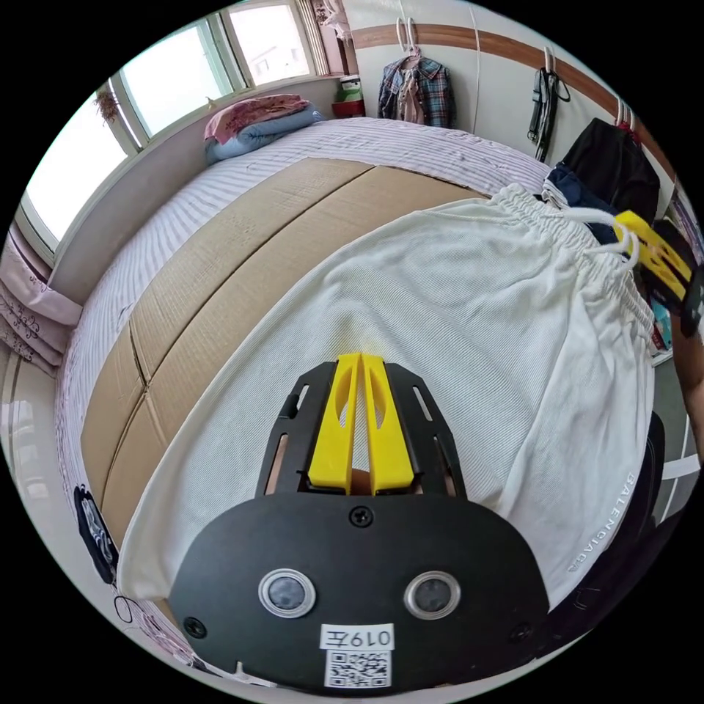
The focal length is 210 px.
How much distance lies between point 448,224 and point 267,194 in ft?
1.36

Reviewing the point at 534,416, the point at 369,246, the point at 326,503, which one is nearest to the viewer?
the point at 326,503

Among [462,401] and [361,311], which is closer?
[462,401]

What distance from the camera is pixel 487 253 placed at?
22.8 cm

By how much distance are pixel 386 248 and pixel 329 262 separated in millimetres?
81

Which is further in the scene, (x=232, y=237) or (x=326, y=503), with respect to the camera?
(x=232, y=237)

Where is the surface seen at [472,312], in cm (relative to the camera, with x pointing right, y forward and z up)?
(13.3, 20.7, 5.0)

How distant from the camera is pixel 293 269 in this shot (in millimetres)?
272

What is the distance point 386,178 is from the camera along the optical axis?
34.1 cm

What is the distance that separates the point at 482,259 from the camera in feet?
0.75

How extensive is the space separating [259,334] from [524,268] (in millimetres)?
357

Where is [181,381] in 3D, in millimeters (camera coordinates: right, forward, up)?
(-256, 241, -36)

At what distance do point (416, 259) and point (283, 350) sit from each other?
20.3cm

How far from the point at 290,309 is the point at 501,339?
24.9 centimetres

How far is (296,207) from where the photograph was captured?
334mm

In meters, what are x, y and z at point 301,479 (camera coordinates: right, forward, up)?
(-0.018, 0.061, -0.041)

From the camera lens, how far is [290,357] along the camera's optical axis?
0.22 m

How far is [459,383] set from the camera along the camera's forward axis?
18.5 cm

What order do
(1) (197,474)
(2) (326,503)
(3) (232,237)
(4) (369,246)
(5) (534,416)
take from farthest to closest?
1. (3) (232,237)
2. (4) (369,246)
3. (1) (197,474)
4. (5) (534,416)
5. (2) (326,503)

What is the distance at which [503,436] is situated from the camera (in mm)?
153

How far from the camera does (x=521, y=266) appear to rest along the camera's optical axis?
0.676 ft

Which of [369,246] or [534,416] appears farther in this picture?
[369,246]

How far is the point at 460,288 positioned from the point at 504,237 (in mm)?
132
